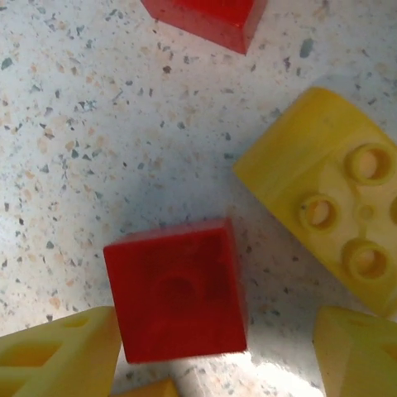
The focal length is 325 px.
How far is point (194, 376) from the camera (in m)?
0.107
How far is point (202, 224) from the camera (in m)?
0.090
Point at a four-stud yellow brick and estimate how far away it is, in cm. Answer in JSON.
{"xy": [355, 202], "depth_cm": 7.6}
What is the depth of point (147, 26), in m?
0.098
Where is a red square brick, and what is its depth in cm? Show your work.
Position in the image: (175, 290)
Edge pixels: (115, 305), (240, 283)
Apparent size = √((240 - 115)² + (305 - 283)²) = 127 px
Real size ≈ 3.2 cm
Distance = focal length · real size / apparent size = 325 · 3.2 / 127 = 8.2 cm
